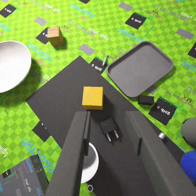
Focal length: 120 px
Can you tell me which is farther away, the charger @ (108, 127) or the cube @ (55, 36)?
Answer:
Measured from the camera, the farther of the charger @ (108, 127) and the cube @ (55, 36) is the cube.
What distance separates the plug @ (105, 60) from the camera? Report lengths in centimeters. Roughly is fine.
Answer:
In this image, the depth of the plug @ (105, 60) is roughly 34 cm.
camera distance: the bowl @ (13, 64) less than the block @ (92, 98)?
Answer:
No
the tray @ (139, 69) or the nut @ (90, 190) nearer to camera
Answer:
Checking the tray @ (139, 69) against the nut @ (90, 190), the one with less depth is the nut.
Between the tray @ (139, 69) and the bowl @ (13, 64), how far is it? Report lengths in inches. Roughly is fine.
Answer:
The distance from the bowl @ (13, 64) to the tray @ (139, 69) is 15 in.
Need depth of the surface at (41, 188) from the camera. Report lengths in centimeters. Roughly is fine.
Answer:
The distance from the camera to the surface at (41, 188) is 23 cm.
